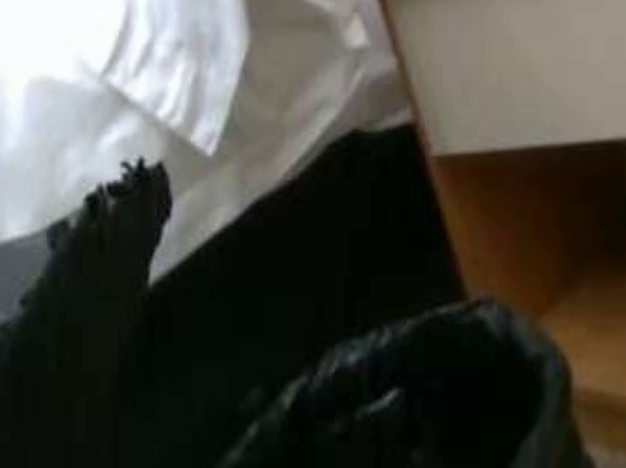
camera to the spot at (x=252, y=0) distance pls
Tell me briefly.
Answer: Close to 67.5 centimetres.
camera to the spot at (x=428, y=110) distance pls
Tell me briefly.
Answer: Close to 80.0 centimetres.
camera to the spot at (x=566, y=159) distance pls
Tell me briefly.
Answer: Close to 90.9 centimetres.
